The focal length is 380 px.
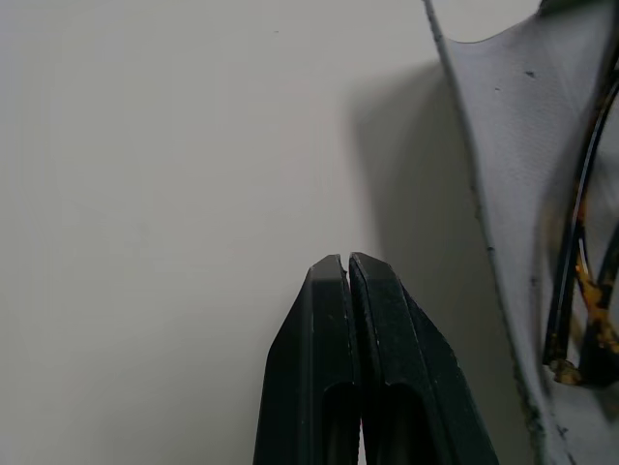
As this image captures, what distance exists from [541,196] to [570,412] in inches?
2.32

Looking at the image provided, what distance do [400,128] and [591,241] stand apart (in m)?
0.07

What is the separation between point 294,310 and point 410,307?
0.85 inches

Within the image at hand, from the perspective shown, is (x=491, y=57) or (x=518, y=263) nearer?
(x=518, y=263)

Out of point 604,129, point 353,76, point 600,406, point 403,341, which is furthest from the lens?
point 353,76

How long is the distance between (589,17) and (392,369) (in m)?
0.14

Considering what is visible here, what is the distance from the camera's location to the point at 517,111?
125mm

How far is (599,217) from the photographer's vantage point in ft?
0.35

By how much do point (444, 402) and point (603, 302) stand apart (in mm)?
73

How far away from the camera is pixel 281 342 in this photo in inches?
2.65

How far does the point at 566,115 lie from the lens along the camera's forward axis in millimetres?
121

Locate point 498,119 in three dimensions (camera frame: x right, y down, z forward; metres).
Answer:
(0.061, -0.037, 0.124)

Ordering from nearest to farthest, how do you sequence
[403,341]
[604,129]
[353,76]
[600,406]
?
[403,341] < [600,406] < [604,129] < [353,76]

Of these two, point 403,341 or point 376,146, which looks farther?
point 376,146

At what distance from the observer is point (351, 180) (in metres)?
0.15

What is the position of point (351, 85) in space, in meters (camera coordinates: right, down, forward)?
(0.017, -0.061, 0.157)

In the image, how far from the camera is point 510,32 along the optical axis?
137 millimetres

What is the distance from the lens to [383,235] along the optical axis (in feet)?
0.44

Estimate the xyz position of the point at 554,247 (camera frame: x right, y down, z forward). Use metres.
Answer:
(0.069, 0.004, 0.107)

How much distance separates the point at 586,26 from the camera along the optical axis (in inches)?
5.09

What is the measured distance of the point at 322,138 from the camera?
0.510ft

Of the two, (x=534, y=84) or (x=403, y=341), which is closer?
(x=403, y=341)
